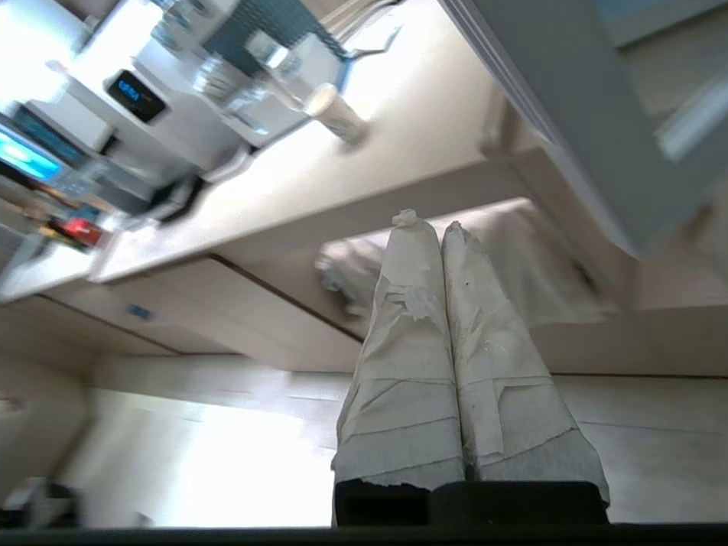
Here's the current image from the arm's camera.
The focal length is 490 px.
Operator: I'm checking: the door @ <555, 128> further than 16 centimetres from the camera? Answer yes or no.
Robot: yes
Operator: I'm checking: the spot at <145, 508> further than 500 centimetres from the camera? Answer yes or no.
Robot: no
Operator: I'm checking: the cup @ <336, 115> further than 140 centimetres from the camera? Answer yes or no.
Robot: no
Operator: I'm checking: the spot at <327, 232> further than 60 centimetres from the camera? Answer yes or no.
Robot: yes
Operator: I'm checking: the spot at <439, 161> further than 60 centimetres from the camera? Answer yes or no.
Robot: yes
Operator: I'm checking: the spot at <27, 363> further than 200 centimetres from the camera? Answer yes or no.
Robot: yes
